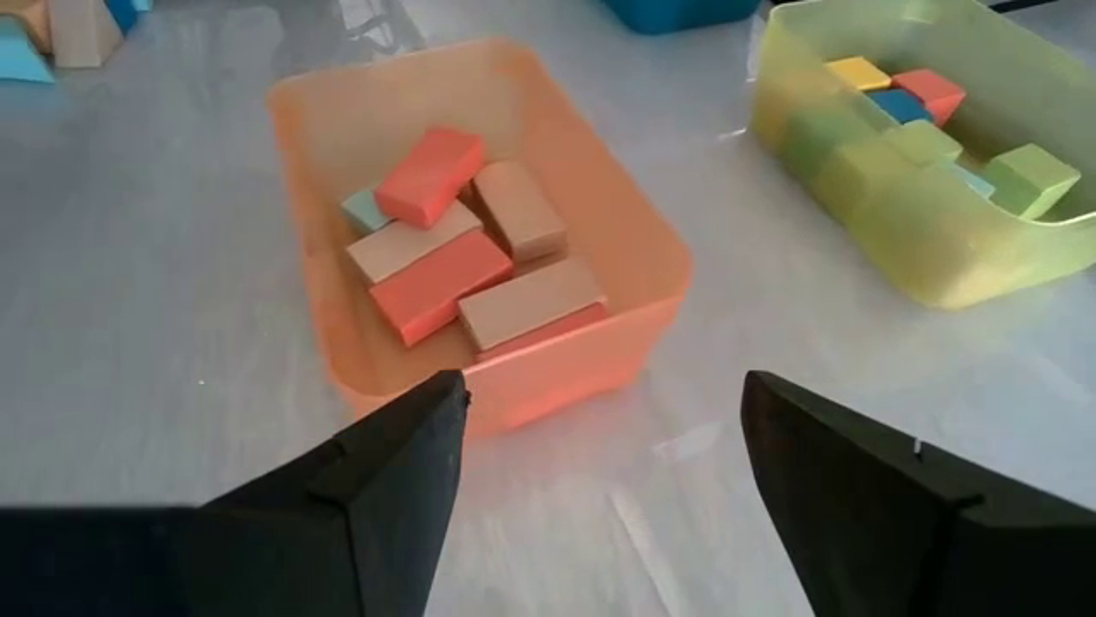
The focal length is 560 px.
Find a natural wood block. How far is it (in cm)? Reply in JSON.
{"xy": [531, 225], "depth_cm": 27.2}
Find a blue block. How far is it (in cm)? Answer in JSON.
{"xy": [915, 112], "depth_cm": 31.6}
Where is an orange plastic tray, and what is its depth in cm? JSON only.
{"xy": [351, 112], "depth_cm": 27.4}
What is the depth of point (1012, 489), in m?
0.063
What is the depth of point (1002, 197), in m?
0.289
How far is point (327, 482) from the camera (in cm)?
6.4
